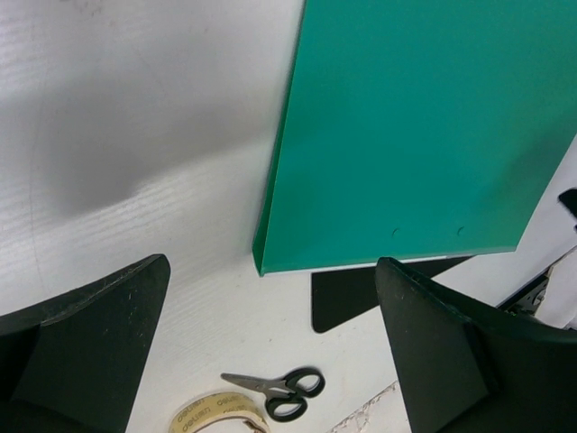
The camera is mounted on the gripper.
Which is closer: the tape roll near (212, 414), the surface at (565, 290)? The tape roll near (212, 414)
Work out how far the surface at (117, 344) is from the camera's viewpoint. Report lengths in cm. 10.7 centimetres
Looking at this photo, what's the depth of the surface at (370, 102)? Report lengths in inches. 8.6 inches
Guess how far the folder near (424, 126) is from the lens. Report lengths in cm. 24.8 centimetres
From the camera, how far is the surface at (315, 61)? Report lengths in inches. 7.5 inches
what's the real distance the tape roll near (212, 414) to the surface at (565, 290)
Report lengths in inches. 26.4 inches
